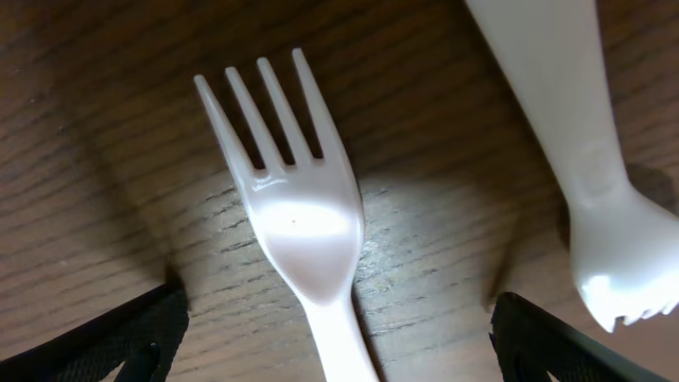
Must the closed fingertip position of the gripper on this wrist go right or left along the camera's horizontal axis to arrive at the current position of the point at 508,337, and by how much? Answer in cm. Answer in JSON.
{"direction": "right", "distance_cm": 4.4}

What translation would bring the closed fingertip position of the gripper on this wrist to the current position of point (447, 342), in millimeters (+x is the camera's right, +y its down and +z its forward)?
(35, 13, 13)

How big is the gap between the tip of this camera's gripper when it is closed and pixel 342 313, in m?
0.002

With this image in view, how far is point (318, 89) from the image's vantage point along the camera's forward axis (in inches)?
2.61

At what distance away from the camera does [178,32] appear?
0.06 meters

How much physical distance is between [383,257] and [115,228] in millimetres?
67

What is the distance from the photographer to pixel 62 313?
0.10 meters

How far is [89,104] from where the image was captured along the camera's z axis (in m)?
0.07

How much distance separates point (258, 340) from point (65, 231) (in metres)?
0.06

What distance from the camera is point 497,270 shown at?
9.2 centimetres

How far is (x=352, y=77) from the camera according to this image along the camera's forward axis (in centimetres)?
6.6

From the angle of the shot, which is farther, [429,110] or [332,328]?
[332,328]

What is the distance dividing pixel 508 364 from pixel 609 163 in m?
0.05

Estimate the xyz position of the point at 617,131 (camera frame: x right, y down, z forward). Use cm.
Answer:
(6.0, -1.2, 7.2)

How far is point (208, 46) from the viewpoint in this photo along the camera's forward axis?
0.06 meters

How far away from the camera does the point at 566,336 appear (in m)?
0.07

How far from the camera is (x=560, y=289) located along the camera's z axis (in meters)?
0.10

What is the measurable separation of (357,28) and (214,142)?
3.6cm

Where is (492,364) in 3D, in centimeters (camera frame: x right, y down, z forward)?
(5.2, 5.8, 11.4)

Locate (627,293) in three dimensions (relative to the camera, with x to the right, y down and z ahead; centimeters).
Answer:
(6.9, 2.5, 8.1)

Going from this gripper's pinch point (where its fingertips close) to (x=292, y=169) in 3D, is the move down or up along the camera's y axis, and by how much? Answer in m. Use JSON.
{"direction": "up", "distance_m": 0.039}

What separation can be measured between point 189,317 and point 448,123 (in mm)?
89

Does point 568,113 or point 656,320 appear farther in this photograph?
point 656,320
